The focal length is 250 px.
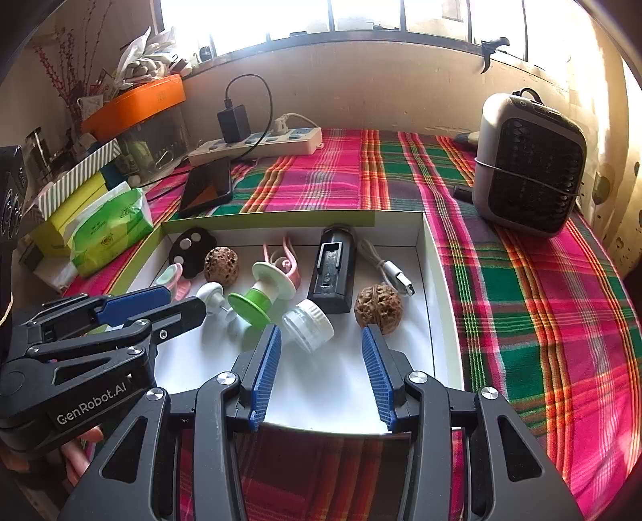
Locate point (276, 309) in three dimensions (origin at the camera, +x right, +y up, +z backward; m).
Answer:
(-0.029, -0.028, -0.165)

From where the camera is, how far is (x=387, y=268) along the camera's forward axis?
0.16 meters

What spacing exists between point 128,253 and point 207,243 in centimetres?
15.0

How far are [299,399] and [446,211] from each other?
21.7 centimetres

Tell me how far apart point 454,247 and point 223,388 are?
0.652 ft

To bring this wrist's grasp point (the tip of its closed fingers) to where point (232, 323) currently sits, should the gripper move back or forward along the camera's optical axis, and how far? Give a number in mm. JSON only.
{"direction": "forward", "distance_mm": 32}

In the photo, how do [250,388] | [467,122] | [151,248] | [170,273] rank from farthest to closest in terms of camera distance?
[467,122], [151,248], [170,273], [250,388]

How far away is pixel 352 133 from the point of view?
415mm

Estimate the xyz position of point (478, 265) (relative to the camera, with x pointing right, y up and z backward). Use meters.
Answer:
(0.130, 0.003, -0.172)

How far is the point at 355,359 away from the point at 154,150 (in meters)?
0.58

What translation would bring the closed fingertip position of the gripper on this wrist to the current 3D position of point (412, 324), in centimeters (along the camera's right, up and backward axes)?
(5.8, 0.2, -1.6)

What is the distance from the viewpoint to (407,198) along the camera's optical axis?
0.803ft

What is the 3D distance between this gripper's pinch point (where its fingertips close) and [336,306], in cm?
2.6

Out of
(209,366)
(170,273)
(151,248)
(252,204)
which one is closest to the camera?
(209,366)

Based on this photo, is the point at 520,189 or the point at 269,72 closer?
the point at 520,189

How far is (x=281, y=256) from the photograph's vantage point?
187 mm

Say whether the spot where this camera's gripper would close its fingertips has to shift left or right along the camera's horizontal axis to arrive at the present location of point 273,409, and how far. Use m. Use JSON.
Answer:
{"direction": "left", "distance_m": 0.027}

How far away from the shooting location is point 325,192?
0.26 meters

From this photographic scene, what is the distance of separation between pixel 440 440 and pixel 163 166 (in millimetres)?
631

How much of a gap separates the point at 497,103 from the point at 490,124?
0.02 metres

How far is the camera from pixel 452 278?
0.17 m

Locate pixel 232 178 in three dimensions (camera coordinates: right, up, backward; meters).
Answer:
(-0.124, 0.130, -0.322)

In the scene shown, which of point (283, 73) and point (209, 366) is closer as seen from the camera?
point (209, 366)

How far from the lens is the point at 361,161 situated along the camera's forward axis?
1.045 feet

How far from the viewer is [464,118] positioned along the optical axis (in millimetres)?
374

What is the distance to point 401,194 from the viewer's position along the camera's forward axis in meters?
0.25

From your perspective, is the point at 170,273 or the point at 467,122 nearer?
the point at 170,273
